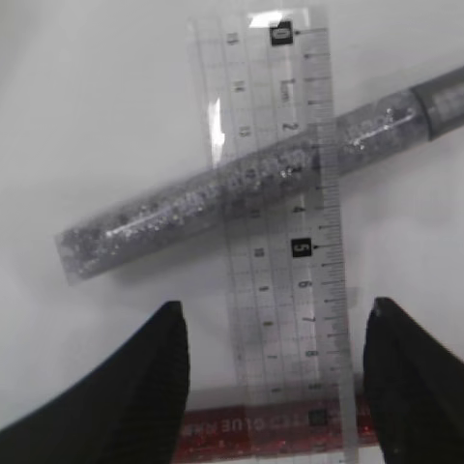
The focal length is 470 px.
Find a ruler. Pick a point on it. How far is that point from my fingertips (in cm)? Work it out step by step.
Where the fingertips would meet: at (275, 313), depth: about 12.1 cm
Ruler: at (265, 62), depth: about 10.4 cm
Ahead = object depth - fingertip depth = 10.4 - 12.1 = -1.7 cm
Right of the fingertips: about -0.2 cm
Down from the fingertips: about -5.9 cm
Total distance = sqrt(ahead^2 + right^2 + down^2) = sqrt((-1.7)^2 + (-0.2)^2 + (-5.9)^2) = 6.1 cm
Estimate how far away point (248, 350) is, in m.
0.12
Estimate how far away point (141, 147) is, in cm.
12.3
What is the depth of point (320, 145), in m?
0.11
